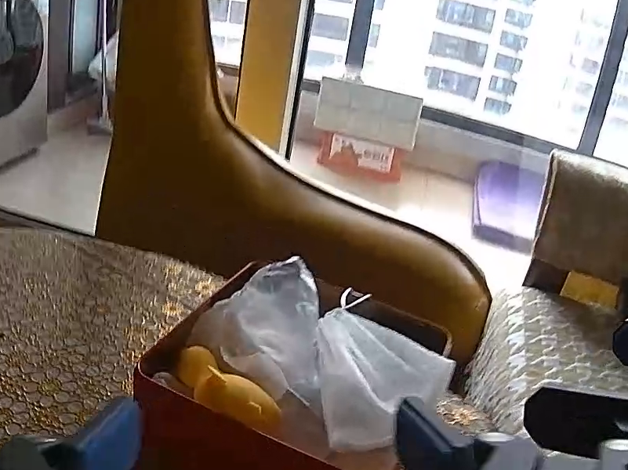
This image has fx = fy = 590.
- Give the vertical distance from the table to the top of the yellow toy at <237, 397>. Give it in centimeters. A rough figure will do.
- Approx. 7 centimeters
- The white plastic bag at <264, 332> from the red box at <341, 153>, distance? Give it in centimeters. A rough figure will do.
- Approx. 196 centimeters
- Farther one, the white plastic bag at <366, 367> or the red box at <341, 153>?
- The red box
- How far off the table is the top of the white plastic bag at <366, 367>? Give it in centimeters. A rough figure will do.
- Approx. 10 centimeters
